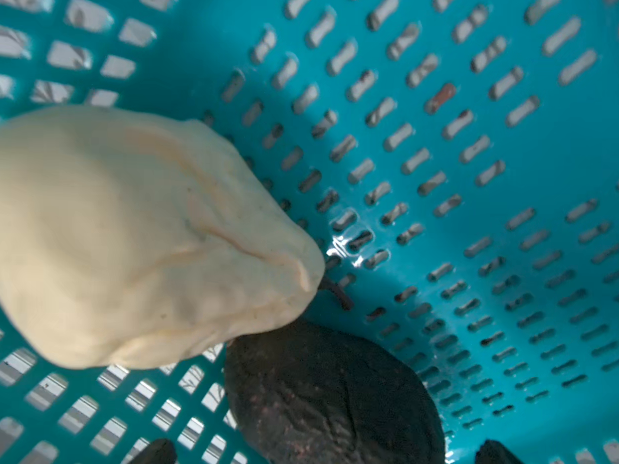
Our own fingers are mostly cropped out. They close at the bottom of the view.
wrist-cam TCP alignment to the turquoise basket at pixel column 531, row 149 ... right 0.062 m / up 0.073 m
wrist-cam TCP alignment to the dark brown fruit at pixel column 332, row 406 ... right 0.003 m / up 0.006 m
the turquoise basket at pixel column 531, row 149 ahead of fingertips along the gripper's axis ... 0.041 m
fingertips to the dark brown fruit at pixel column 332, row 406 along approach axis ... 0.012 m
